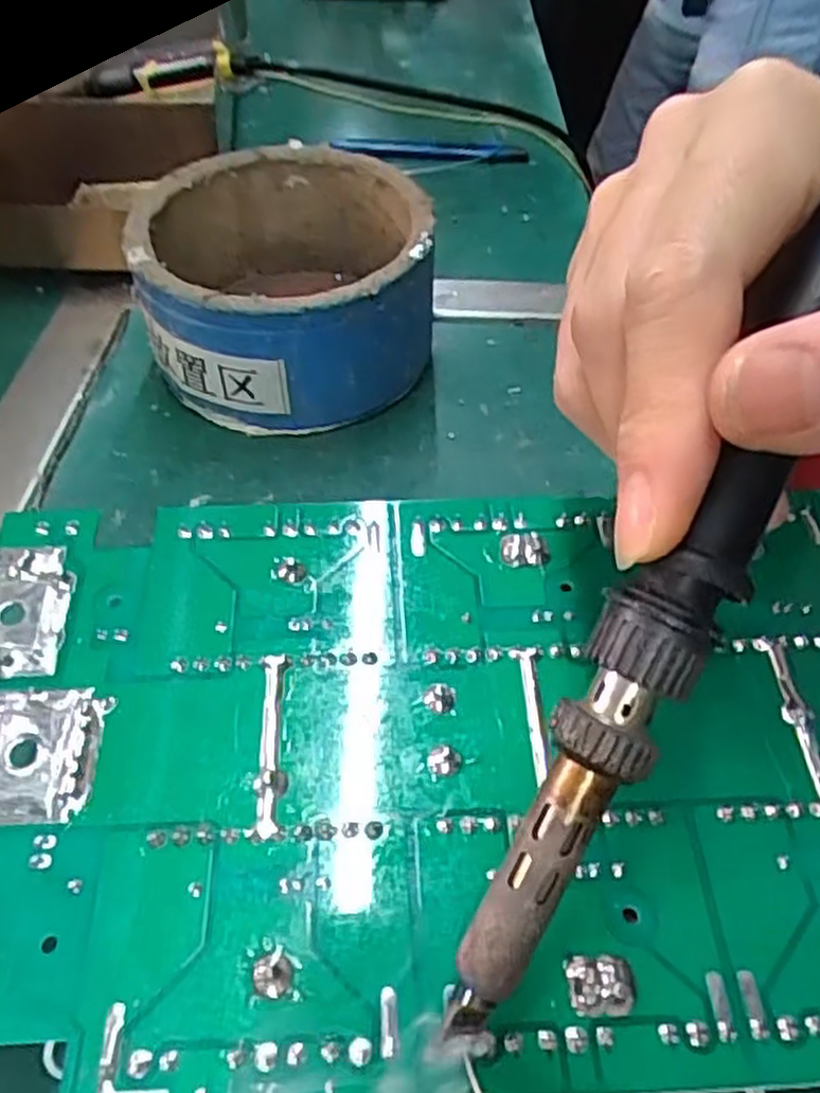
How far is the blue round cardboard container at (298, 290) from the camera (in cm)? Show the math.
Endpoints: (127, 269), (433, 269)
Actual size ≈ 13.0 cm
Apparent size = 433 − 127 = 306 px
Focal length ≈ 820 px
Distance from the camera = focal length × actual size / apparent size = 820 × 13.0 / 306 = 34.8 cm
